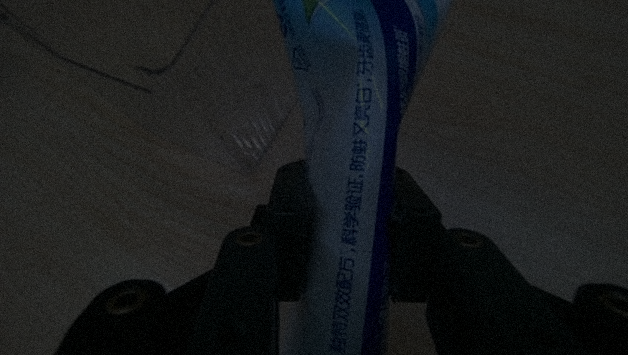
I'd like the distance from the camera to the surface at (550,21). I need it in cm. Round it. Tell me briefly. Estimated at 23 cm.
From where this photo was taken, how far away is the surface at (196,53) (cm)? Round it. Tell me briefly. Maybe 12 cm.
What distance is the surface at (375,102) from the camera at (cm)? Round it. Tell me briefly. Its depth is about 7 cm.
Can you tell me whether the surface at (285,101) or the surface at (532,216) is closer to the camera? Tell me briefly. The surface at (532,216) is closest.
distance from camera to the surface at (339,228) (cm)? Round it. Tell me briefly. Around 7 cm.
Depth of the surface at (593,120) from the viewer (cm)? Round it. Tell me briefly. Close to 19 cm.
